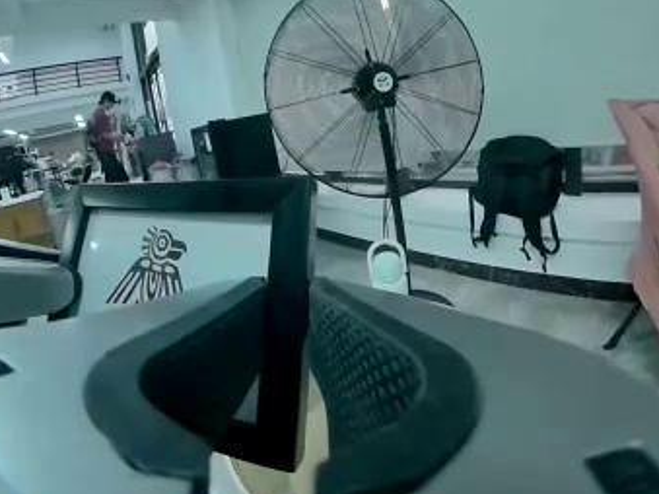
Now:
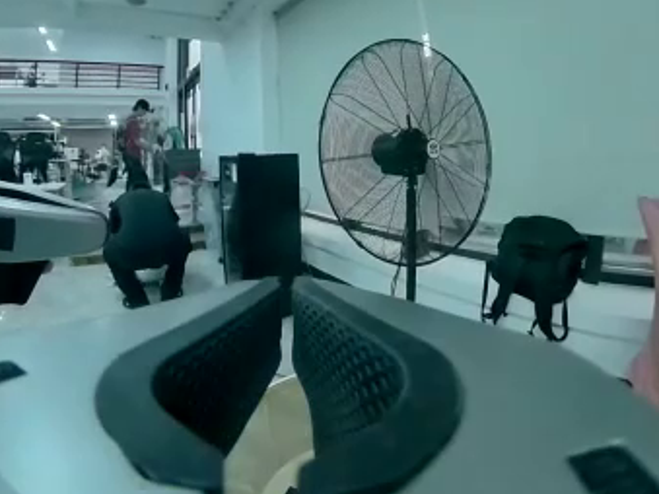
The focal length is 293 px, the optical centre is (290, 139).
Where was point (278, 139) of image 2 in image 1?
[247, 102]
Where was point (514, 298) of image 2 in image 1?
[500, 218]
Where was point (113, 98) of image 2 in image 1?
[77, 98]
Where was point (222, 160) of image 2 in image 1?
[194, 133]
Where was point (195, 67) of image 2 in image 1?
[153, 50]
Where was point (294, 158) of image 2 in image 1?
[266, 118]
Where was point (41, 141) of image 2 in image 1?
[12, 154]
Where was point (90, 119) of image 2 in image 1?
[57, 125]
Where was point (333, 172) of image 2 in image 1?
[303, 118]
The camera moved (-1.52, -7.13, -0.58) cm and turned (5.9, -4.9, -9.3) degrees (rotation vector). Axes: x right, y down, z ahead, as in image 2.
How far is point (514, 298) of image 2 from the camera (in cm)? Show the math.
Same point in image 1: (500, 218)
Lens distortion: too large to triangulate
Depth by eye ≈ 101.2 cm
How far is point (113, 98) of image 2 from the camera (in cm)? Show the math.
Same point in image 1: (77, 98)
Lens distortion: too large to triangulate
Depth by eye ≈ 481.3 cm
